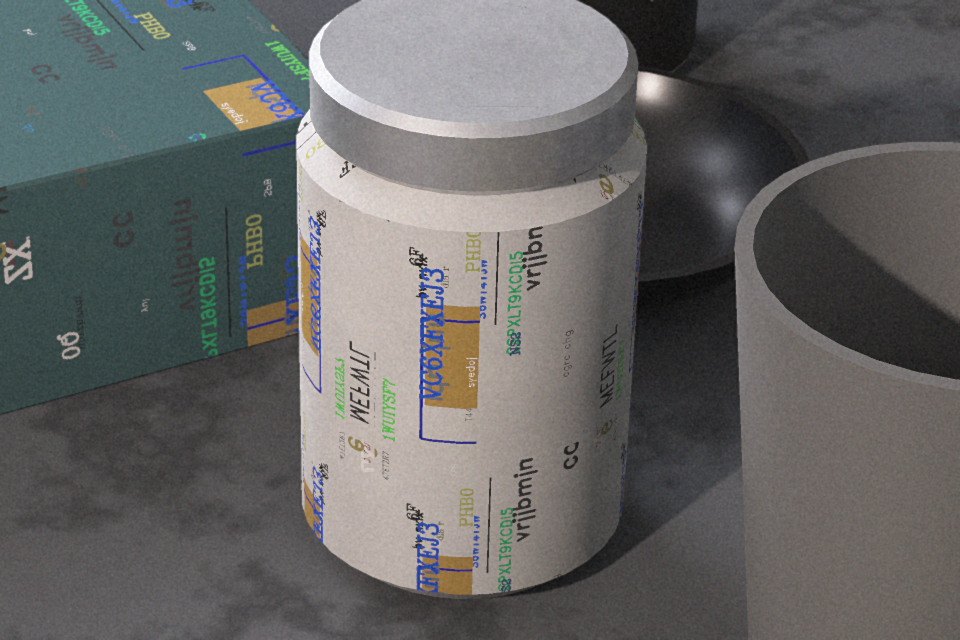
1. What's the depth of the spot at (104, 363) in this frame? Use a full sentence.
The estimated depth of the spot at (104, 363) from the camera is 23.4 inches.
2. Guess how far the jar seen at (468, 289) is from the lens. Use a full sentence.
From where the picture was taken, the jar seen at (468, 289) is about 19.3 inches away.
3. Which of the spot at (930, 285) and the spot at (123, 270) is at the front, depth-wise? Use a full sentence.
Comparing the spot at (930, 285) and the spot at (123, 270), the smaller distance from the camera belongs to the spot at (930, 285).
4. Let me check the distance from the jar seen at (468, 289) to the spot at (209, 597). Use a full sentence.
A string stretched from the jar seen at (468, 289) to the spot at (209, 597) would measure 3.7 inches.
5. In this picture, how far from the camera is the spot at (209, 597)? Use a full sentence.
The distance from the camera to the spot at (209, 597) comes out to 21.2 inches.
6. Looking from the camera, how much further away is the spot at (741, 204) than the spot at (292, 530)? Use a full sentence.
Seen from the camera, the spot at (741, 204) lies further off than the spot at (292, 530) by about 3.8 inches.
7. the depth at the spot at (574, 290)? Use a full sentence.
The distance between the lens and the spot at (574, 290) is 19.7 inches.
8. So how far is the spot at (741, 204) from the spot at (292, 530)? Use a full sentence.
Going straight from the spot at (741, 204) to the spot at (292, 530) covers 6.3 inches.
